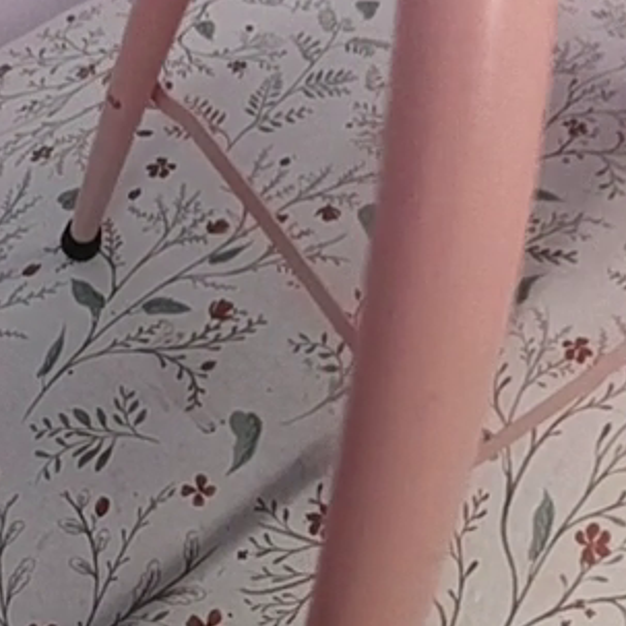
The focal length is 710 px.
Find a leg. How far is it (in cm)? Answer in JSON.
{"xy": [478, 13], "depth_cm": 4.6}
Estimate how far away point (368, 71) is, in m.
0.41
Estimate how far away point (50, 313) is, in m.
0.33
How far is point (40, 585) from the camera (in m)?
0.26
